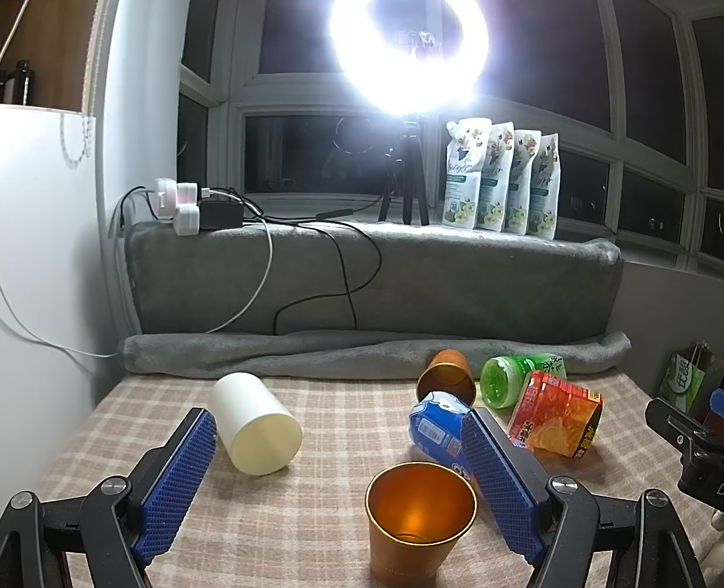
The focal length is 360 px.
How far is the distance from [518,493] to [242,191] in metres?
1.274

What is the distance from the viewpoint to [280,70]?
3.426 ft

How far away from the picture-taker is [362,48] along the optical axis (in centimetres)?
48.3

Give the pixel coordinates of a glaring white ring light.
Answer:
(409, 38)

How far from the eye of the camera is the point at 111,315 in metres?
0.483

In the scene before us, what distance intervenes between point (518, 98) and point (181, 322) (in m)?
1.363

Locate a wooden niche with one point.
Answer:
(55, 15)

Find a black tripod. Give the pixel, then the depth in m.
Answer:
(405, 178), 0.542 m

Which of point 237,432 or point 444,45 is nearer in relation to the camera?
point 237,432

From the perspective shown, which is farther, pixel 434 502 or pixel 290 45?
pixel 290 45

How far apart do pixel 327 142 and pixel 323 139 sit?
0.70 inches

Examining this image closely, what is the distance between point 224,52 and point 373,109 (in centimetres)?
55.4

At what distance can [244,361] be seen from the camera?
468mm

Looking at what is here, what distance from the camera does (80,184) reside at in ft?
1.245

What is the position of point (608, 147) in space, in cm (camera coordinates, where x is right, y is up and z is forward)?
(108.0, 65.0, 120.5)

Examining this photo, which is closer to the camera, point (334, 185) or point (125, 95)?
point (125, 95)

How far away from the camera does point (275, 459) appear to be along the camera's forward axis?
1.006 ft

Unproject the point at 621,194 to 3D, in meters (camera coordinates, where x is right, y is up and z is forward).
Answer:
(1.169, 0.462, 1.261)

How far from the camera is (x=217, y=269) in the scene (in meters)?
0.477

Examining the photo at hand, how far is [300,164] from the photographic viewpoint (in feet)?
3.938

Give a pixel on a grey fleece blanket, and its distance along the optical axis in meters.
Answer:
[376,283], 0.502 meters
